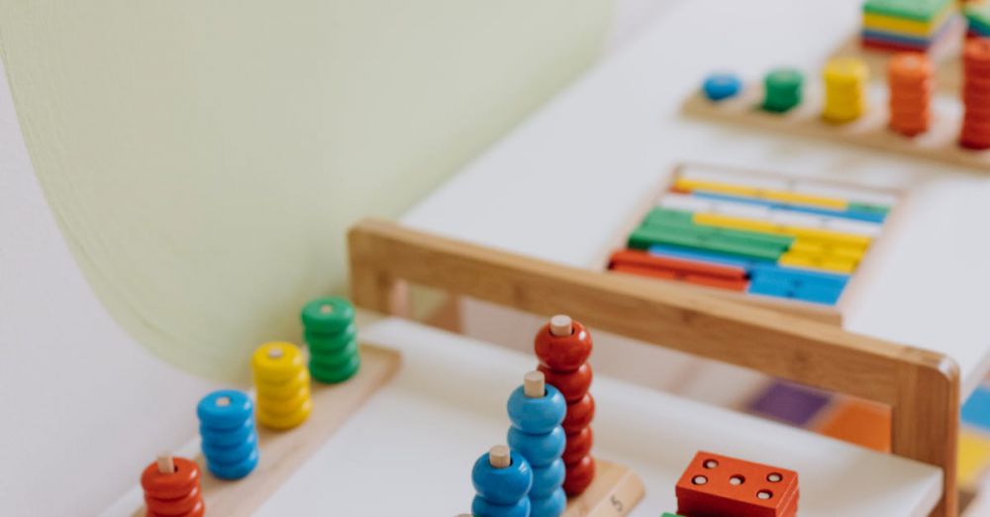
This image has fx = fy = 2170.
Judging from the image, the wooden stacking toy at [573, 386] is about 9.4 cm long.
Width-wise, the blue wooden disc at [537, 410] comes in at 2.9 cm.
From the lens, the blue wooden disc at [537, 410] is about 110.7 cm away.
